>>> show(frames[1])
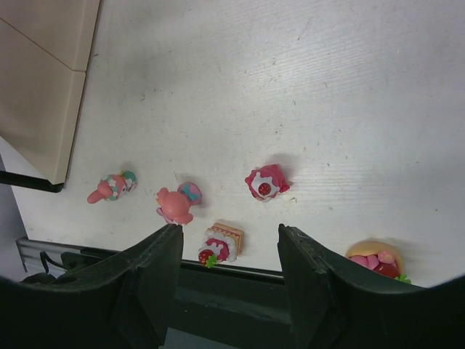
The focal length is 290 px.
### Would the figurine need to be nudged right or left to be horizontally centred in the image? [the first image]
right

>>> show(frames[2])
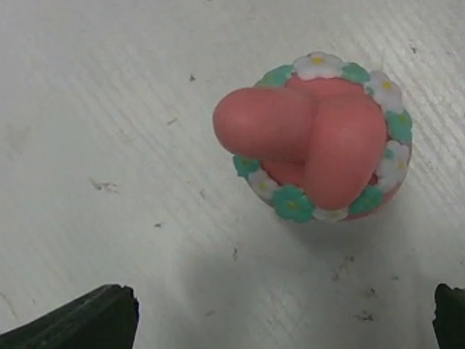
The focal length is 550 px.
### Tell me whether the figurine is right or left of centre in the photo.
right

